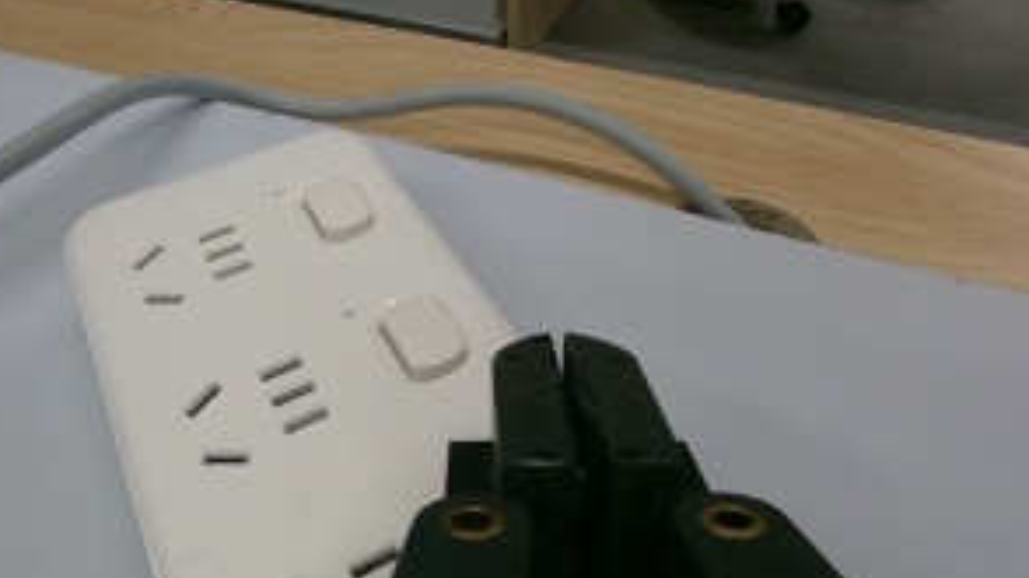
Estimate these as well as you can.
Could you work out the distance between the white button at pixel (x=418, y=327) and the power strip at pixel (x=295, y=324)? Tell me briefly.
Straight line: 24 mm.
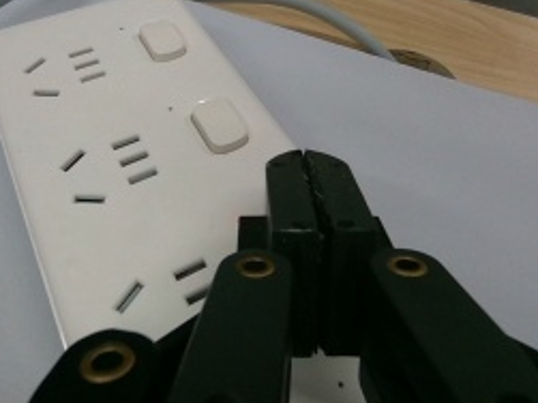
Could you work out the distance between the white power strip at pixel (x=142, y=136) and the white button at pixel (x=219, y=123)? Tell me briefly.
Straight line: 21 mm.
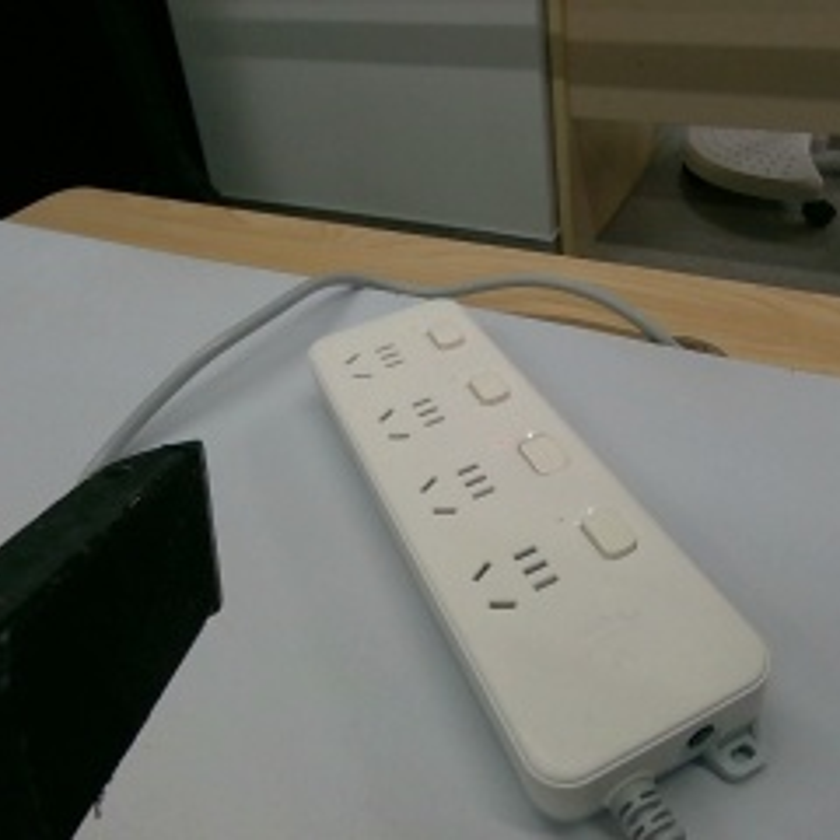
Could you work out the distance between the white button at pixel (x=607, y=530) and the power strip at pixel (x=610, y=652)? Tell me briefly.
Straight line: 40 mm.
